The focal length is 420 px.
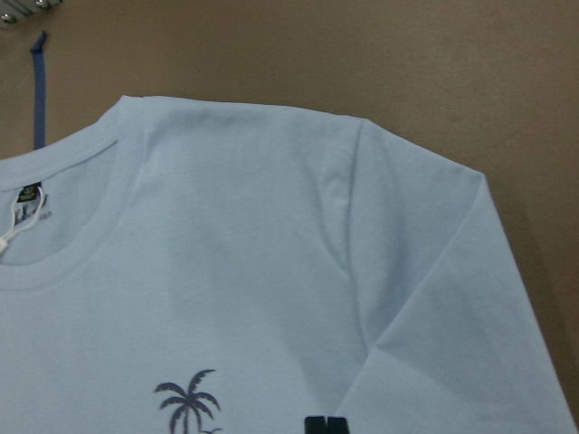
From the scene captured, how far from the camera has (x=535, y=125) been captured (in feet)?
0.677

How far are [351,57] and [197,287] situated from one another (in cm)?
16.1

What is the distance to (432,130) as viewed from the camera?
0.221 metres

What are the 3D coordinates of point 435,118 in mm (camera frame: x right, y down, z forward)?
(77, -51, 221)

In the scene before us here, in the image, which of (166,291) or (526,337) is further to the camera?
(166,291)

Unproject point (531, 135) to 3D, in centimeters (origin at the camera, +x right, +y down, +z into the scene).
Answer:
(11.9, -4.0, 20.6)

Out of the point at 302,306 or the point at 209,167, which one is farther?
the point at 209,167

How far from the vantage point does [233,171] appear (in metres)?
0.250

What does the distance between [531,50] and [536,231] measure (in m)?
0.095

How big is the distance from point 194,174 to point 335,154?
0.287 ft

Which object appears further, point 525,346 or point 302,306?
point 302,306

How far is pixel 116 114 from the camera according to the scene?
28.4 cm

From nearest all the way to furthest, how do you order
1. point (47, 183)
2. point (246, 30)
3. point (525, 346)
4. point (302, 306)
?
point (525, 346), point (302, 306), point (246, 30), point (47, 183)

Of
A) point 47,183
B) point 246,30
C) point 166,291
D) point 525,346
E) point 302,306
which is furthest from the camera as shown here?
point 47,183

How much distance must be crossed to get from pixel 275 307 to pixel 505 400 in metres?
0.115

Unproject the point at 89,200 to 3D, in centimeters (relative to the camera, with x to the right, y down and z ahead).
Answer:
(-13.4, -1.0, 27.8)

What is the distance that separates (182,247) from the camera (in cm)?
25.0

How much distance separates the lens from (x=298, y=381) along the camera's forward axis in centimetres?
21.3

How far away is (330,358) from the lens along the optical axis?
210 mm

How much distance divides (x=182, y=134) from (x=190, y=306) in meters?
0.107

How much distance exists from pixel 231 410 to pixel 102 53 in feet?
0.839

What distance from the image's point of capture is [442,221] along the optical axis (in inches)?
8.21

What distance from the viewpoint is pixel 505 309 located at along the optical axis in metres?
0.192
